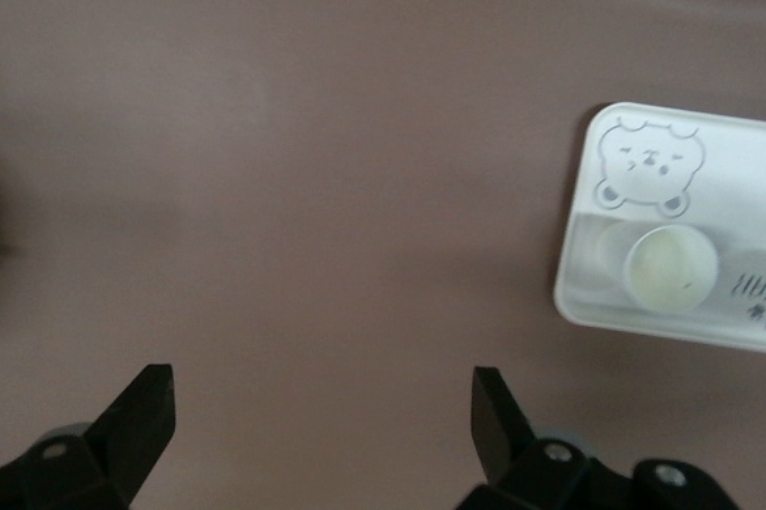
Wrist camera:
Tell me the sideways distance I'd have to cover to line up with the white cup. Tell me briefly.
Maybe 10.9 inches to the right.
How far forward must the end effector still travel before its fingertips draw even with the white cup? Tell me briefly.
Roughly 10.4 inches.
